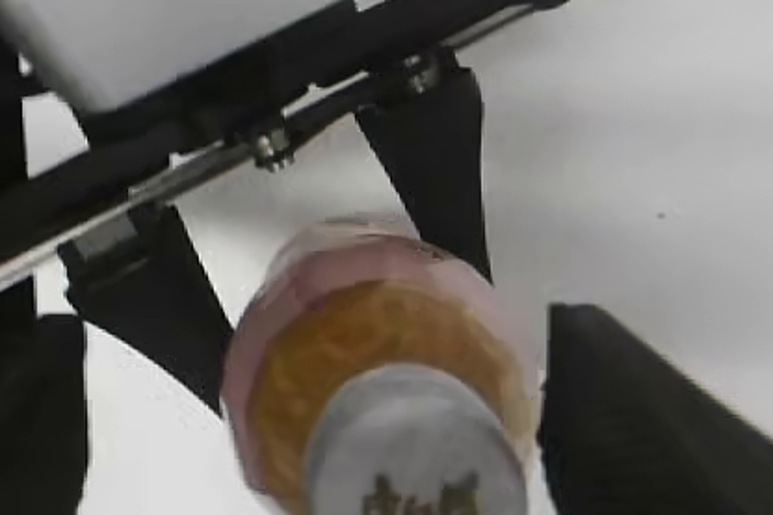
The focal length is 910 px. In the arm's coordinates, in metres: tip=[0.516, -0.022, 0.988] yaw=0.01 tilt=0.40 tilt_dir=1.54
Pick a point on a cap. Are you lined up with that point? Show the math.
Cap: at (413, 510)
Going straight down, the gripper lands at: (313, 326)
Gap right in the picture ≈ 0.012 m
Gap up in the picture ≈ -0.016 m
Picture right, in the arm's axes = (cos(yaw), sin(yaw)) = (cos(0.01), sin(0.01)) = (1.000, 0.010)
Picture up, in the arm's axes = (-sin(yaw), cos(yaw)) = (-0.010, 1.000)
Move = gap right * picture right + gap up * picture up = 0.012 * (1.000, 0.010) + (-0.016) * (-0.010, 1.000) = (0.012, -0.016) m
Target = tip + move = (0.516, -0.022) + (0.012, -0.016) = (0.528, -0.038) m
Length of the move = sqrt(0.012^2 + (-0.016)^2) = 0.02000 m
Lined up (within 0.02 m)? 0.02000 >= 0.02, so no
